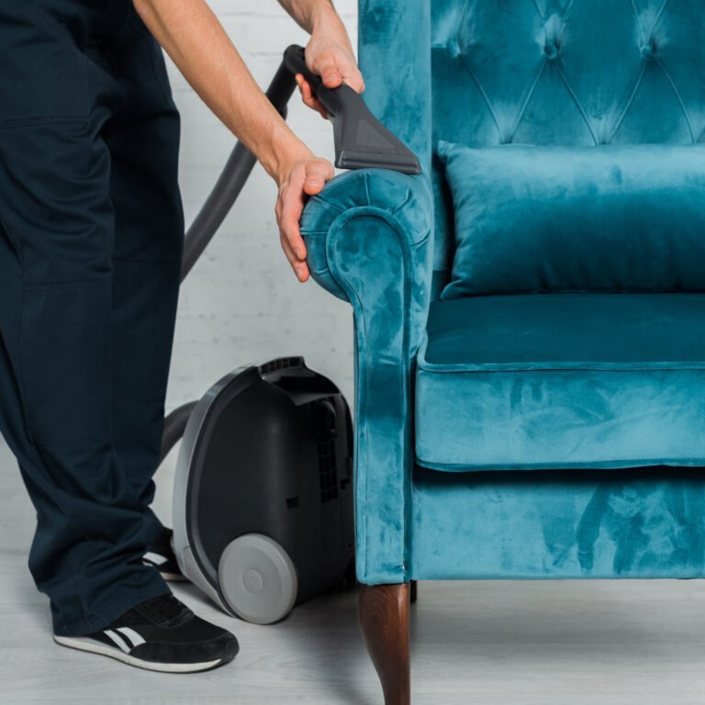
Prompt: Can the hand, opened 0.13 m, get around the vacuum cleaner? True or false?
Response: false

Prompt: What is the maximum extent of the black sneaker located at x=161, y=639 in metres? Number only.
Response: 0.26

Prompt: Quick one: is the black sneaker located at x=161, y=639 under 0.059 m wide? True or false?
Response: false

